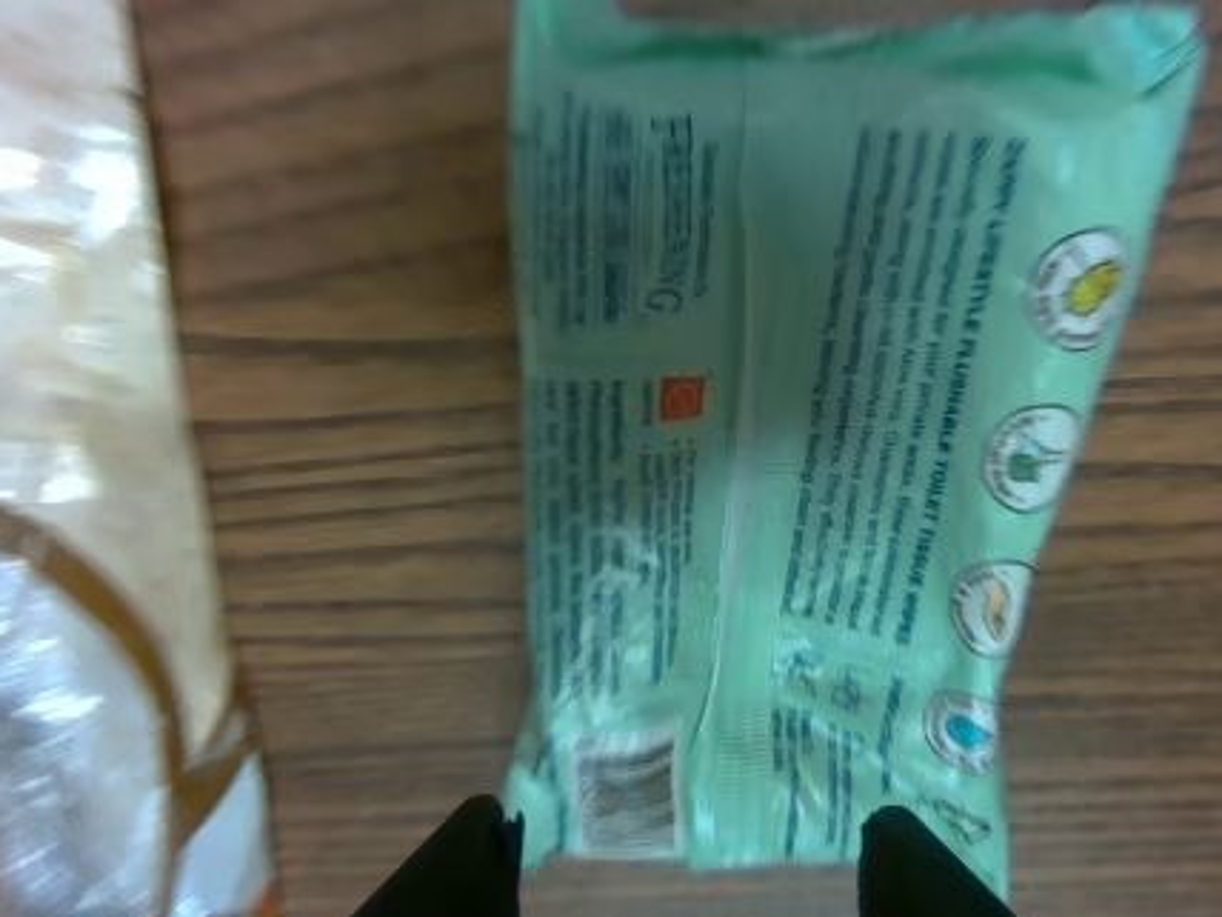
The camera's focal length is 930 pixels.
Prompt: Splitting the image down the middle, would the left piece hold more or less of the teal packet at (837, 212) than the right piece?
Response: less

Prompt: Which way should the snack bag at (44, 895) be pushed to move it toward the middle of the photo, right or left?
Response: right

